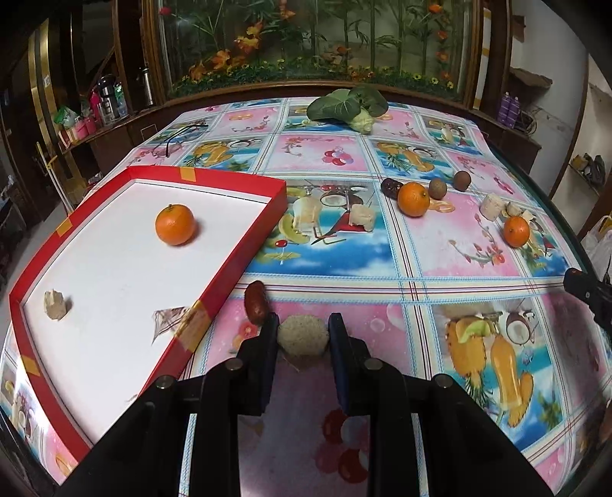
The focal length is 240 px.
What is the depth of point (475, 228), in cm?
19.6
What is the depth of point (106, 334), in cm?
12.1
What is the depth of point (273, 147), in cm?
30.9
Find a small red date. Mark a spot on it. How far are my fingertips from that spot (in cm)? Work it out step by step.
Where the fingertips would meet: pixel (302, 320), depth ≈ 13.1 cm
Small red date: pixel (256, 302), depth ≈ 13.6 cm
Forward = object depth − fingertip depth = 13.6 − 13.1 = 0.5 cm
Right of the fingertips ≈ -2.8 cm
Down from the fingertips ≈ -0.9 cm
Total distance = √(forward² + right² + down²) = √(0.5² + (-2.8)² + (-0.9)²) = 3.0 cm
